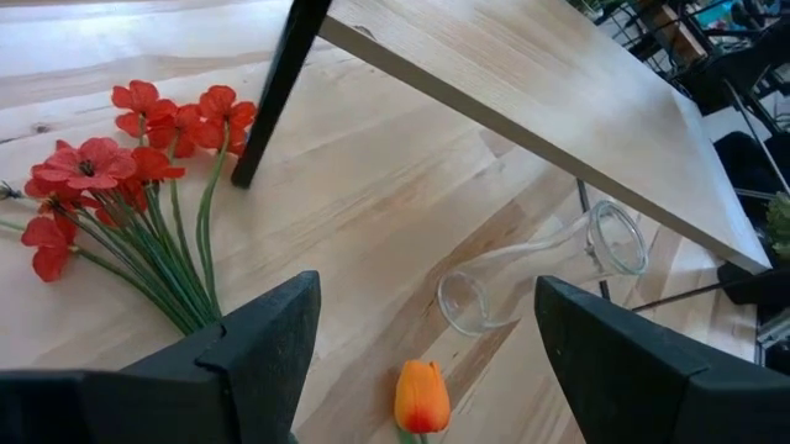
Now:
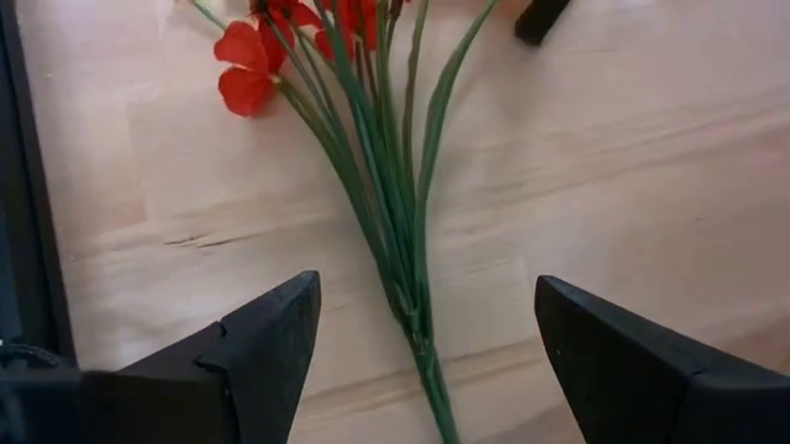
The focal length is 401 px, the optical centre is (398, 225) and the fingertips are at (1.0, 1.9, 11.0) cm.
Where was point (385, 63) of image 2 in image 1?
[159, 216]
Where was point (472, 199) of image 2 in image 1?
[239, 283]
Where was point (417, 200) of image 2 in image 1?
[208, 293]
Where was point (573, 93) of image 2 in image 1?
[276, 208]
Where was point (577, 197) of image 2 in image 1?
[298, 263]
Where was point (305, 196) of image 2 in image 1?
[118, 322]
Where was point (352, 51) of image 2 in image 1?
[130, 215]
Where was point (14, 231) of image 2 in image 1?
out of view
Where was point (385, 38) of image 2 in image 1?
[155, 202]
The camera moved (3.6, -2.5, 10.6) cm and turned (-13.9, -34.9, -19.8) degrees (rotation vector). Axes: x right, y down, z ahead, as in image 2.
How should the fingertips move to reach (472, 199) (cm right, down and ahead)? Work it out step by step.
In image 1: (239, 283)
Lens distortion: small
Without the rotation = (239, 283) rotated by (13.9, 34.9, 19.8) degrees = (496, 171)
Shift in y = 171 - 199 = -28 px
Pixels from centre = 171 - 225 = -54 px
Depth = (focal length * move down - pixels from centre * move ahead) / shift = (401 * (-2.5) - (-54) * 10.6) / (-28) = (-1002.5 - (-572.4)) / (-28) = -430.1 / (-28) = 15.4 cm
Right of the camera = (x - centre x) * depth / focal length = (472 - 398) * 15.4 / 401 = 2.8 cm
Down from the camera = (y - centre y) * depth / focal length = (199 - 225) * 15.4 / 401 = -1.0 cm
Offset = (right, down, depth) - fingertips = (2.8, -1.0, 15.4) - (1.0, 1.9, 11.0) = (1.8, -2.9, 4.4) cm
Is that point where the fingertips would close? no
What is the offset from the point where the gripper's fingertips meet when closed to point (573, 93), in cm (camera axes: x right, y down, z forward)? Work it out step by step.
In image 1: (276, 208)
Lens distortion: small
Without the rotation = (276, 208) rotated by (13.9, 34.9, 19.8) degrees = (557, 107)
Shift in x = 557 - 573 = -16 px
Pixels from centre = 557 - 398 = 159 px
Depth = (focal length * move right - pixels from centre * move ahead) / shift = (401 * 3.6 - 159 * 10.6) / (-16) = (1443.6 - 1685.4) / (-16) = -241.8 / (-16) = 15.1 cm
Right of the camera = (x - centre x) * depth / focal length = (573 - 398) * 15.1 / 401 = 6.6 cm
Down from the camera = (y - centre y) * depth / focal length = (93 - 225) * 15.1 / 401 = -5.0 cm
Offset = (right, down, depth) - fingertips = (6.6, -5.0, 15.1) - (1.0, 1.9, 11.0) = (5.6, -6.9, 4.1) cm
Is that point where the fingertips would close? no
